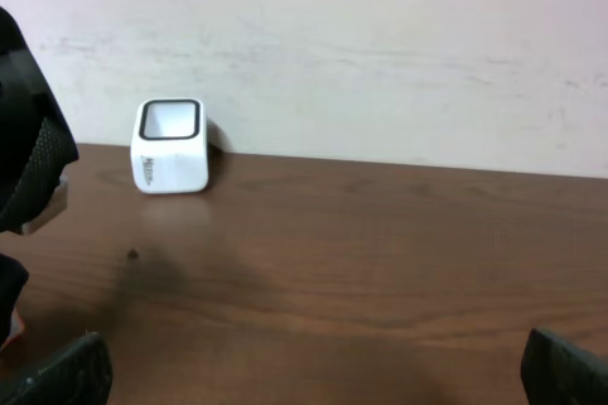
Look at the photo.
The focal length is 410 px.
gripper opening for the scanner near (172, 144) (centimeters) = 9
